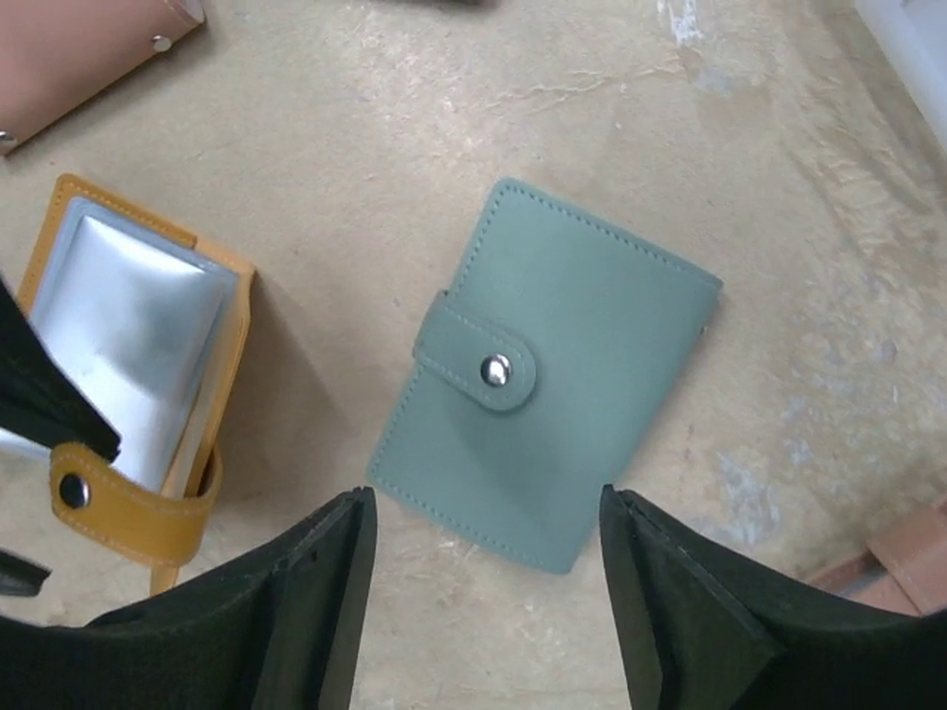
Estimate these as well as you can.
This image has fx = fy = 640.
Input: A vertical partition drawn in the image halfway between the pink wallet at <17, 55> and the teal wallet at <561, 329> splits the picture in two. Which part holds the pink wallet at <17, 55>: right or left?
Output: left
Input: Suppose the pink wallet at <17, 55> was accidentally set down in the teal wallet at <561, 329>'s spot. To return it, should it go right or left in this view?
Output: left
